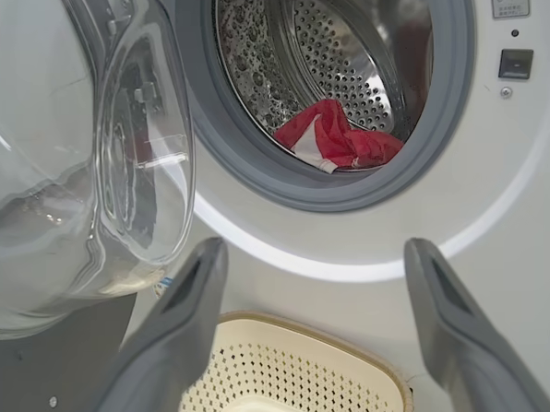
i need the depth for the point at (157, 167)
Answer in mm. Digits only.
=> 307
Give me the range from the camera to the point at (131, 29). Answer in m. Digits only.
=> 0.30
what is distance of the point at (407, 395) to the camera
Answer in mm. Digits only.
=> 419
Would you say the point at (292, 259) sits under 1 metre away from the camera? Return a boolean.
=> true
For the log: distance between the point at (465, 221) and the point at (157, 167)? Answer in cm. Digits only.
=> 25
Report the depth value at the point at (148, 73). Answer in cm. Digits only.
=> 31
